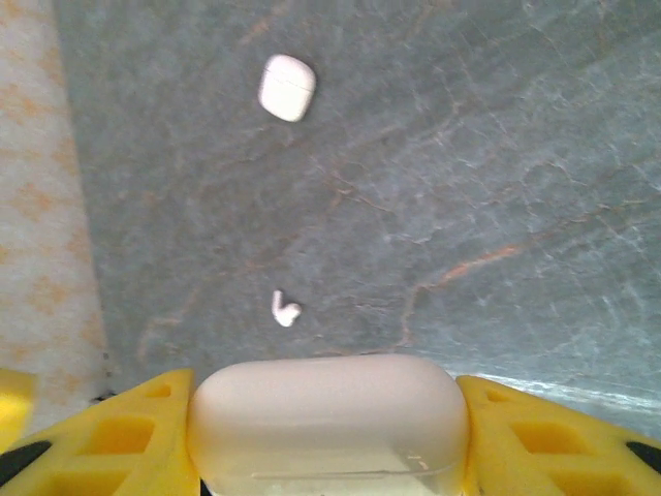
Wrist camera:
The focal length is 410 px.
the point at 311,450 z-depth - 71 mm
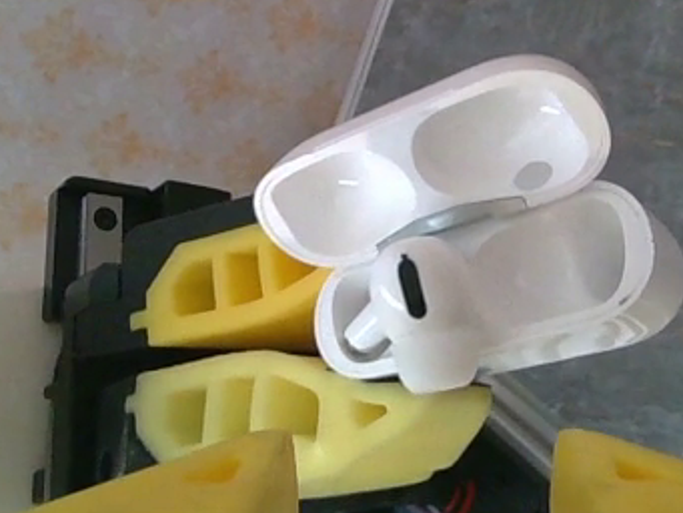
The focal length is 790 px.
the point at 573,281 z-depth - 121 mm
